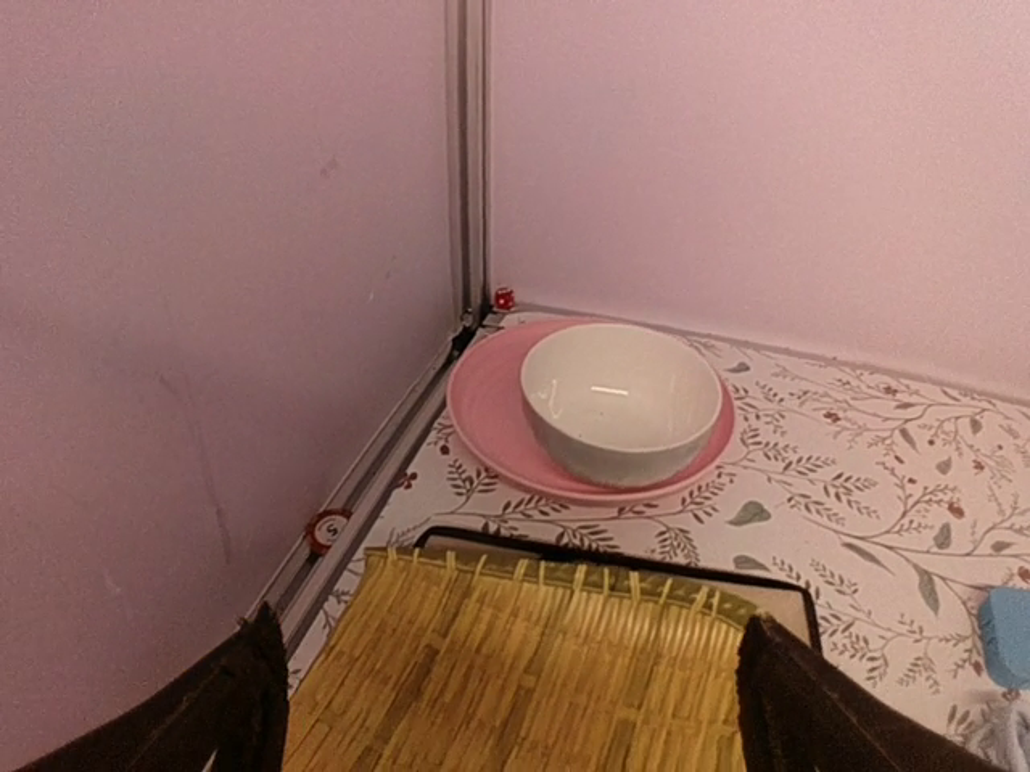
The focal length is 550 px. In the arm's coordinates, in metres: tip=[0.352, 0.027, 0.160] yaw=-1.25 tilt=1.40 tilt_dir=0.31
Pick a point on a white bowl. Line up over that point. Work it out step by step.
White bowl: at (623, 402)
Where the gripper would land: below the image
Gap right in the image ≈ 0.074 m
Gap up in the image ≈ 0.225 m
Image right, in the arm's axes = (cos(yaw), sin(yaw)) = (cos(-1.25), sin(-1.25)) = (0.315, -0.949)
Image up, in the arm's axes = (-sin(yaw), cos(yaw)) = (0.949, 0.315)
Move = gap right × image right + gap up × image up = 0.074 × (0.315, -0.949) + 0.225 × (0.949, 0.315) = (0.237, 0.001) m
Goal = tip + move = (0.352, 0.027) + (0.237, 0.001) = (0.589, 0.028) m
Length of the move = √(0.237² + 0.001²) = 0.237 m
Lined up before the move (within 0.02 m)? 0.237 ≥ 0.02, so no
